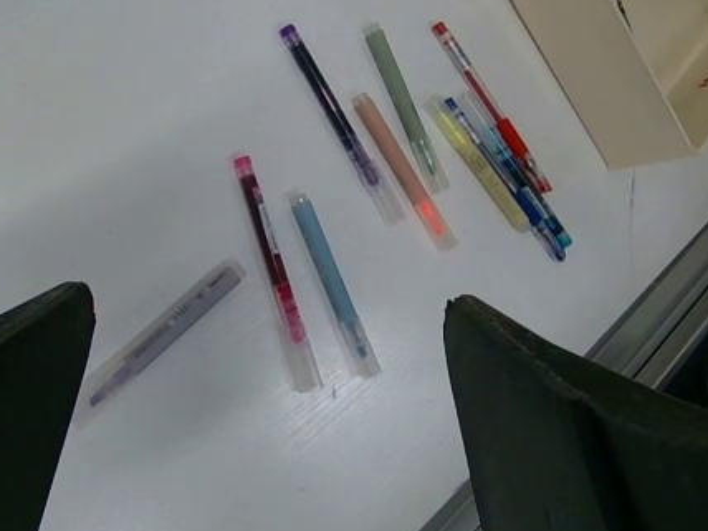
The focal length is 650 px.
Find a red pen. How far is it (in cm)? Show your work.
Location: (502, 124)
Edges: (435, 25), (547, 193)
Span in the image = √((547 - 435)² + (193 - 25)²) = 202 px
True span ≈ 14.8 cm
Depth = focal length × true span / span in the image = 650 × 14.8 / 202 = 47.6 cm
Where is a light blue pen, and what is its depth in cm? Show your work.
Location: (363, 358)
Edges: (296, 193), (369, 376)
Span in the image = √((369 - 296)² + (376 - 193)²) = 197 px
True span ≈ 12.1 cm
Depth = focal length × true span / span in the image = 650 × 12.1 / 197 = 39.9 cm
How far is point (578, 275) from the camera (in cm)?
49.3
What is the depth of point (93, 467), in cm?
32.4
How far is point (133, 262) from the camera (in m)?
0.343
